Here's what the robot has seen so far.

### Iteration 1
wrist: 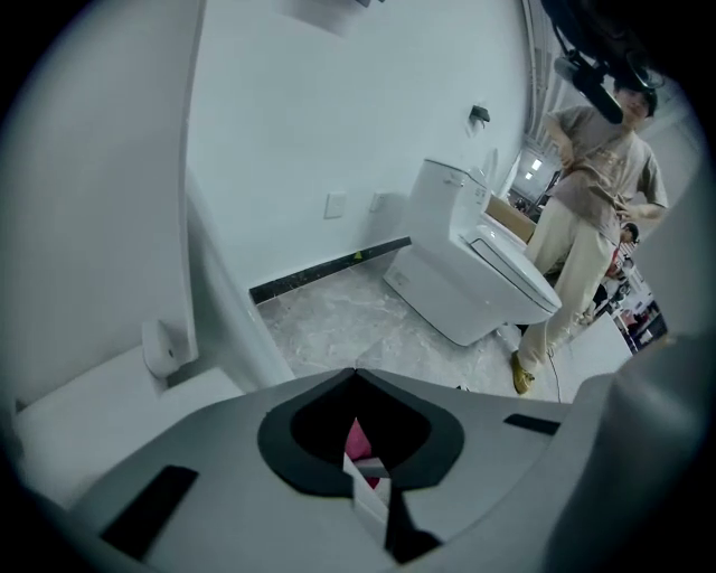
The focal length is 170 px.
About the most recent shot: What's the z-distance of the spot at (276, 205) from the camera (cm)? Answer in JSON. {"value_cm": 42.8}
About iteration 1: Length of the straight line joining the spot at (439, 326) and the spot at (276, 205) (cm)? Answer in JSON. {"value_cm": 79.4}

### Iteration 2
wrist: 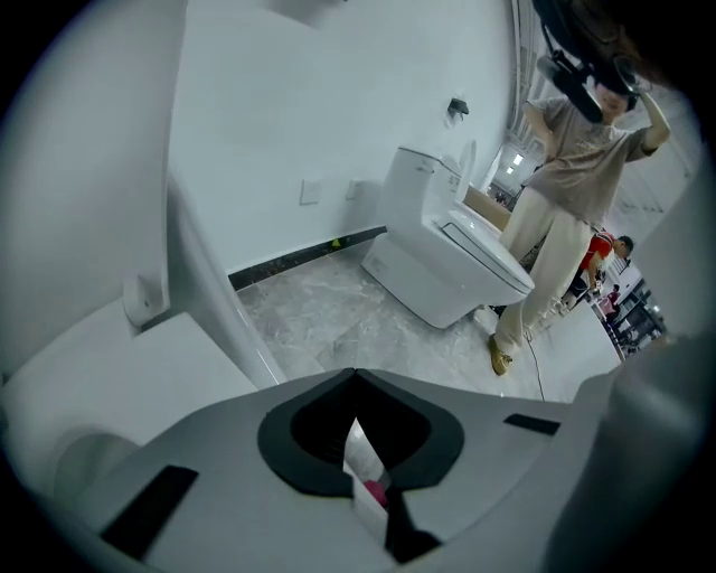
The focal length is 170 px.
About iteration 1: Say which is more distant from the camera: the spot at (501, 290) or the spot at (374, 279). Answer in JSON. {"value": "spot at (374, 279)"}
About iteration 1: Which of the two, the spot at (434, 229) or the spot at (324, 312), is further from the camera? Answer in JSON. {"value": "spot at (324, 312)"}
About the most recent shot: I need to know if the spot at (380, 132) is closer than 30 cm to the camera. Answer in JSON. {"value": false}
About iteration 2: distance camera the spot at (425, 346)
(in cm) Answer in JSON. {"value_cm": 67.9}
